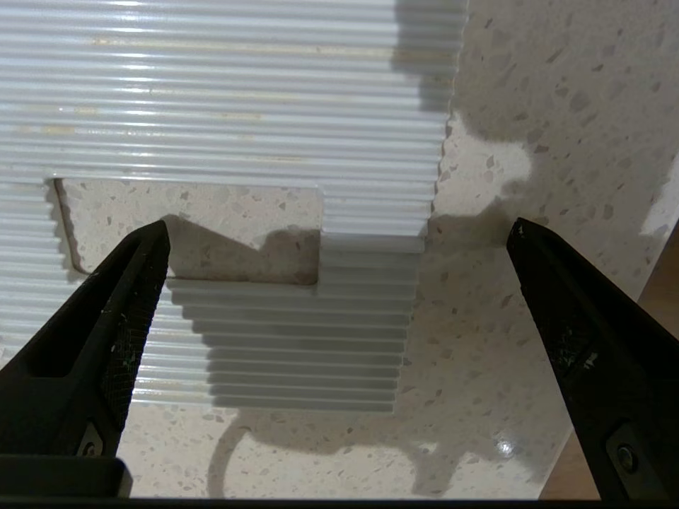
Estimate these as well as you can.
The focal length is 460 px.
Is the ribbed mat at (166, 105) in front of the spot at pixel (447, 393), as seen from the camera? Yes or no?
yes
Order the spot at pixel (678, 435) and the spot at pixel (130, 207) by distance to the camera: which is closest?
Closer: the spot at pixel (678, 435)
How far does the spot at pixel (239, 420) lie from the point of view of this shot, in m?
Depth: 0.158 m.
Estimate the camera's range to the spot at pixel (170, 107). Report lengths in m.
Roughly 0.108 m from the viewpoint.
